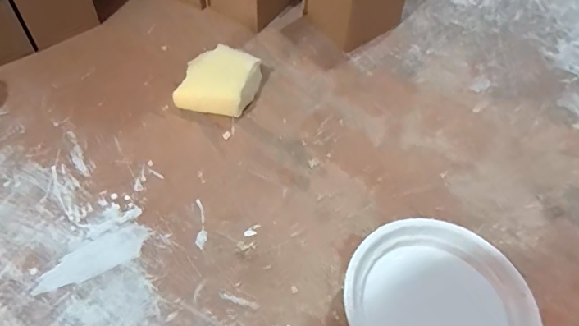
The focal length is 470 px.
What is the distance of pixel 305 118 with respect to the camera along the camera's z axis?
0.65 m

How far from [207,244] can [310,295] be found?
0.13 metres

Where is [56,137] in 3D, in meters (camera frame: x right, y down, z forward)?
(-0.324, -0.035, 0.621)

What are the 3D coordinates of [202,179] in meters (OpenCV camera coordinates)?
(-0.113, 0.020, 0.595)

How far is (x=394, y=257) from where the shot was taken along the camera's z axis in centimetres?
50.6

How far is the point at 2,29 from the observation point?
641 millimetres

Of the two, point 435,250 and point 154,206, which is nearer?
point 435,250

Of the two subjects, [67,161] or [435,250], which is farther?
[67,161]

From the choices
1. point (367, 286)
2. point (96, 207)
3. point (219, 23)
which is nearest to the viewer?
point (367, 286)

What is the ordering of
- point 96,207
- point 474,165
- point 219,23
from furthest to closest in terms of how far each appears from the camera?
point 219,23 → point 474,165 → point 96,207

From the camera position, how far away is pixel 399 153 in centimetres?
63.0

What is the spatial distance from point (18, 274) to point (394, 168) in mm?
468

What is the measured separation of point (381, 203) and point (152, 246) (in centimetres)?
27.7

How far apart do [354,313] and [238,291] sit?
12.7cm

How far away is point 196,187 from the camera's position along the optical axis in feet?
1.93

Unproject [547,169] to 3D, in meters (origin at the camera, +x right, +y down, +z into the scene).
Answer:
(0.313, 0.005, 0.628)

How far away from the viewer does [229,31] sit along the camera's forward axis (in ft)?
2.40

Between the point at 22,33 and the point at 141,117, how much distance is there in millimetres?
236

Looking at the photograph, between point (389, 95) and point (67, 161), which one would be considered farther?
point (389, 95)

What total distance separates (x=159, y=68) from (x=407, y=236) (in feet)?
1.39

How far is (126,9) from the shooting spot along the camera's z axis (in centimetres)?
75.3

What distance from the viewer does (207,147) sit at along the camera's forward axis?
0.62 meters

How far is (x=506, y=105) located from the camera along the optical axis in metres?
0.68
